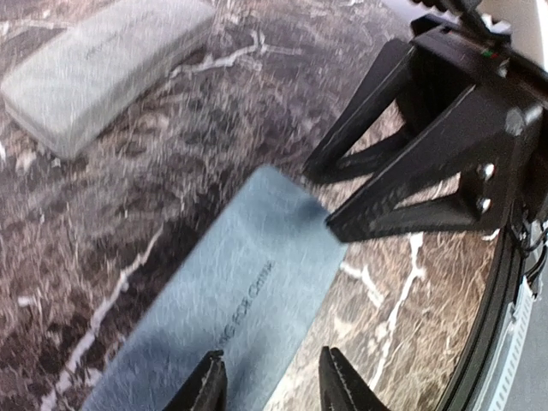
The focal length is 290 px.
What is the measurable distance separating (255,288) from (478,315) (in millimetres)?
249

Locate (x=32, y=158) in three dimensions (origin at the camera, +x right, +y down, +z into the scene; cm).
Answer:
(-14.2, -2.9, 13.7)

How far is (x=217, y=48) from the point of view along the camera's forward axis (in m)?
0.22

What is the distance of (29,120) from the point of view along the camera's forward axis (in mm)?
118

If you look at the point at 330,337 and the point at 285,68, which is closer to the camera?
the point at 330,337

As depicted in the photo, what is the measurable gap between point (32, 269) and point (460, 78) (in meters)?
0.21

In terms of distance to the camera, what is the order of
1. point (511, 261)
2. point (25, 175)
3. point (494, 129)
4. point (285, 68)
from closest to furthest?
point (494, 129)
point (25, 175)
point (285, 68)
point (511, 261)

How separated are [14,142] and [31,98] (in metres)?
0.04

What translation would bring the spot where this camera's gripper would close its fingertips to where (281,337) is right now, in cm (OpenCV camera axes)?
(0.4, 0.5, 3.0)

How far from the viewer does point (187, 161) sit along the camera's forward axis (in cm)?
17.6

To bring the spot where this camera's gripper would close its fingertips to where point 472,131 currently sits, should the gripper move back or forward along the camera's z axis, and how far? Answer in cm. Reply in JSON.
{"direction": "back", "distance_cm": 1.9}

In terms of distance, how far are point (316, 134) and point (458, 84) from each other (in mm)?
139

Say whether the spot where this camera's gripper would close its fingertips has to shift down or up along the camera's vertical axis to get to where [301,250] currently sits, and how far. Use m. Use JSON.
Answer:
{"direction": "up", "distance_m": 0.033}

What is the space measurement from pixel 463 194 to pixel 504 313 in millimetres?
269

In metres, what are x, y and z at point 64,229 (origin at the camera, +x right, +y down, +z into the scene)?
(-0.110, 0.012, 0.133)

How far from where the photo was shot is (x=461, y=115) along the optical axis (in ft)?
0.25

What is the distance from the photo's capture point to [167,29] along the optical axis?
0.17 metres

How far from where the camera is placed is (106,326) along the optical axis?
0.411ft

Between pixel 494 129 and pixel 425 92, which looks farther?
pixel 425 92

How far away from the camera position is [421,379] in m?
0.18

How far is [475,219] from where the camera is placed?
0.10 metres

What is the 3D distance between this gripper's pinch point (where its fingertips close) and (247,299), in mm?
36

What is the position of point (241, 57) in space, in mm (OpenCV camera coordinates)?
(-21, -127, 229)

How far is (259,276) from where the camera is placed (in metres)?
0.13

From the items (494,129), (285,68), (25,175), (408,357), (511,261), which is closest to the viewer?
(494,129)

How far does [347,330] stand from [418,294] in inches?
3.02

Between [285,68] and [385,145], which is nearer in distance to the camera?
[385,145]
